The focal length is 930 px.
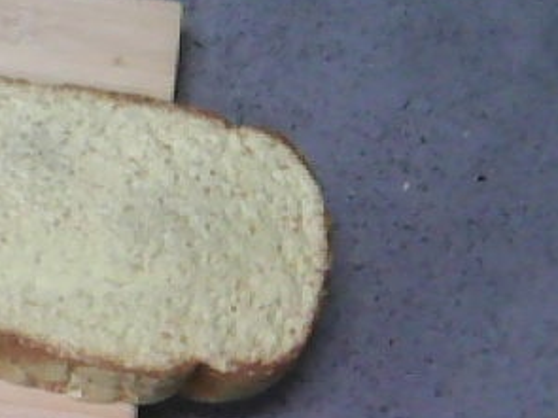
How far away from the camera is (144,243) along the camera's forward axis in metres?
0.282

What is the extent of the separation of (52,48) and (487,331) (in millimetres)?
189

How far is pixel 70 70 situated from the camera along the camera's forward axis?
1.144ft

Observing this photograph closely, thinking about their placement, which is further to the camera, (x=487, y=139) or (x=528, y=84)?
(x=528, y=84)

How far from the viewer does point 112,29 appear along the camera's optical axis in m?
0.367

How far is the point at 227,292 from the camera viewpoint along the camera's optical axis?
276 millimetres

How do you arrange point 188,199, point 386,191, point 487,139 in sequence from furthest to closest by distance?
point 487,139, point 386,191, point 188,199

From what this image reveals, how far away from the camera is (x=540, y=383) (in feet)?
1.043

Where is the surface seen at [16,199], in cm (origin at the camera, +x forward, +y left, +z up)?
(28.2, 8.1, 0.3)

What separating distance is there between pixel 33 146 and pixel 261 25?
14.9 centimetres

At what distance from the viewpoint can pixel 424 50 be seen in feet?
1.393

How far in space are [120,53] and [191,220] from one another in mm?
99

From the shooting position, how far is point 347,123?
0.384m

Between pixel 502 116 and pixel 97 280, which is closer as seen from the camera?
pixel 97 280

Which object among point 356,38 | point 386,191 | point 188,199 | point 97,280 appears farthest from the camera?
point 356,38

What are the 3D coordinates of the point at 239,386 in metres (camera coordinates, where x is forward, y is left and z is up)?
(0.262, 0.011, -0.050)

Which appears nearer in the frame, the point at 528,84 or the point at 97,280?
the point at 97,280

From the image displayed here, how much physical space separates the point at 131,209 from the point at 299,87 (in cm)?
12.6

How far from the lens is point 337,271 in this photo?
0.333 metres

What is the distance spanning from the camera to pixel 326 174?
0.362 meters

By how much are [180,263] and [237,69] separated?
0.136 metres

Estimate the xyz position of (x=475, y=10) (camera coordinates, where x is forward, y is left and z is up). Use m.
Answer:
(0.452, -0.087, 0.089)

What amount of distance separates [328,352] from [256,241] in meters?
0.047
